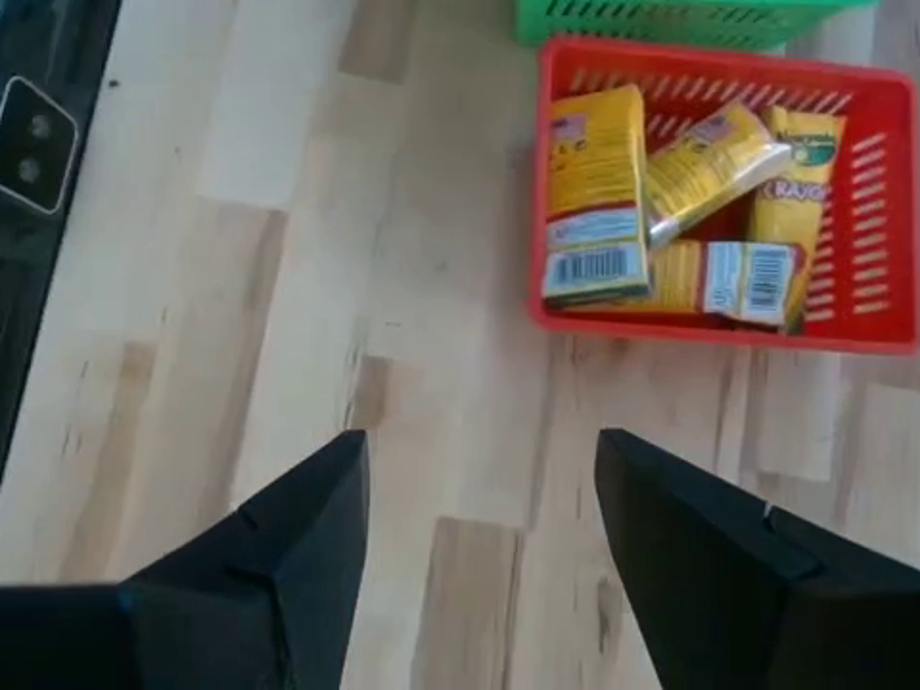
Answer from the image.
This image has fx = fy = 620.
Depth check: which is nearer the camera, the green basket near (733,31) or the packet near (597,269)?
Answer: I'd say the packet.
Jaw opening for the packet near (597,269) in centimetres?
Answer: roughly 3.4 cm
